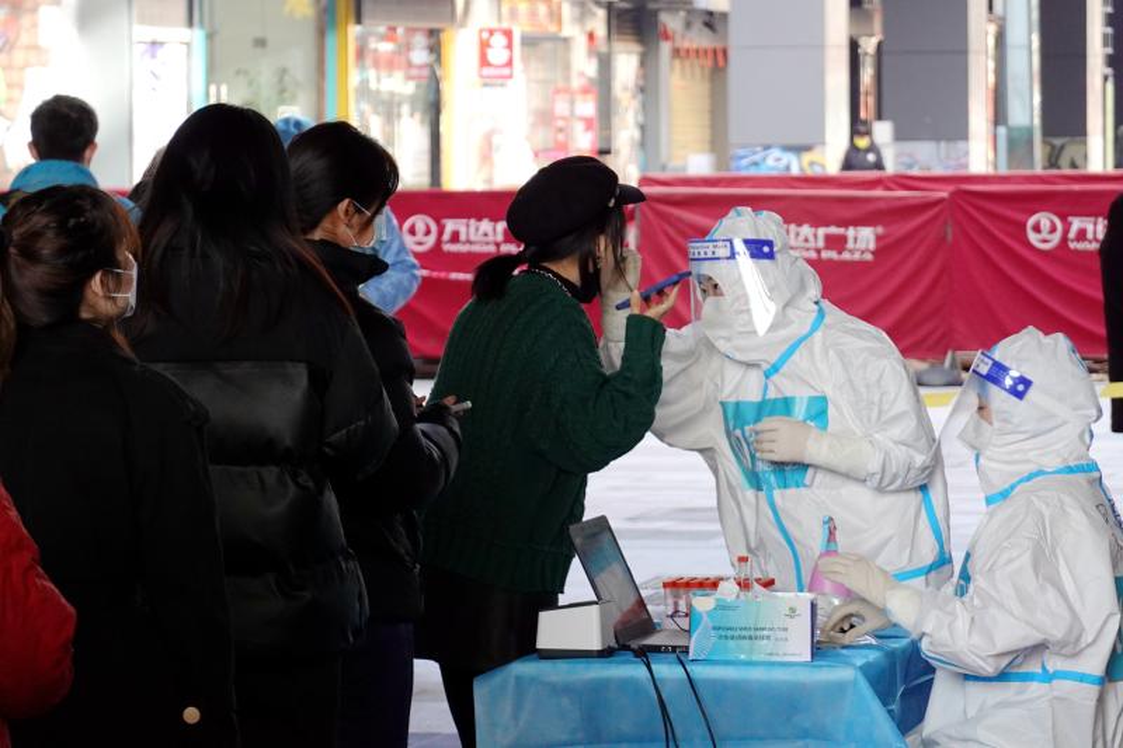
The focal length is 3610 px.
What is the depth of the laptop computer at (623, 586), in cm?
792.1
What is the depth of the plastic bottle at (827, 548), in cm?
839.7
